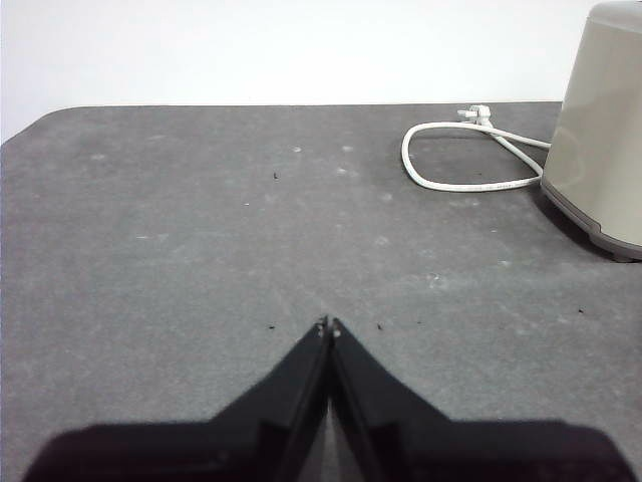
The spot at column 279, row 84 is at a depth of 74.7 cm.
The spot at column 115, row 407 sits 25.6 cm from the camera.
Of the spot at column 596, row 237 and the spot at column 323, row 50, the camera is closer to the spot at column 596, row 237.
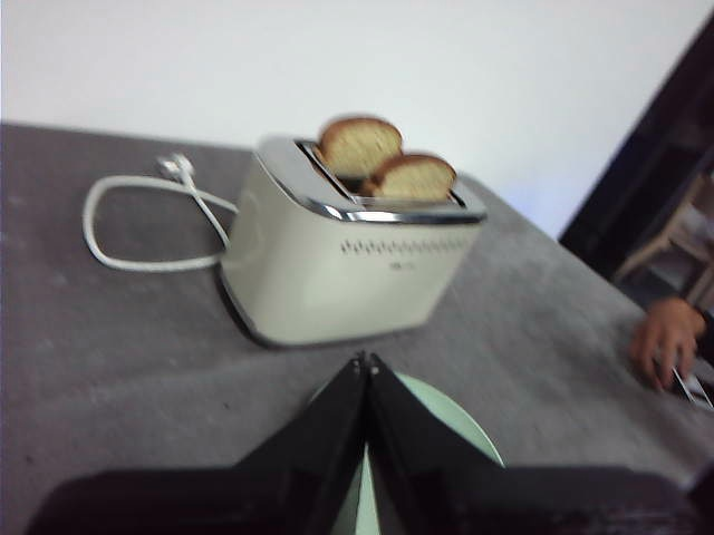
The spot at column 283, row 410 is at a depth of 46.5 cm.
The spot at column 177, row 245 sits 60.8 cm from the camera.
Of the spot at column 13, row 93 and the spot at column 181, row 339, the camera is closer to the spot at column 181, row 339.
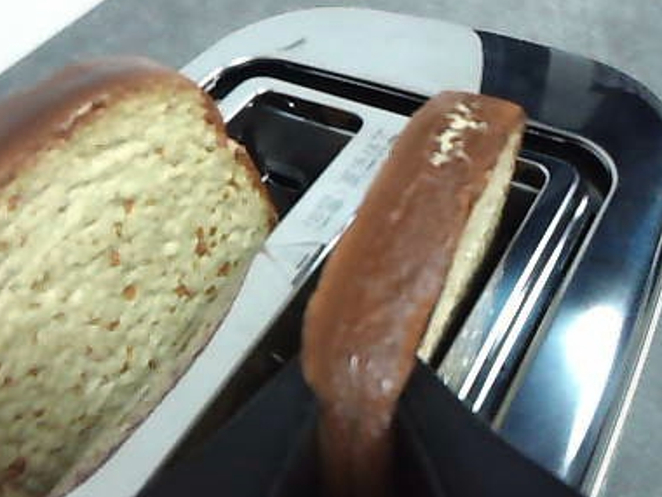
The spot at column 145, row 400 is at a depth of 17.3 cm.
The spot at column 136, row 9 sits 64.6 cm from the camera.
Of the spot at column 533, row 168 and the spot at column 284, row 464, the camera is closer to the spot at column 284, row 464.
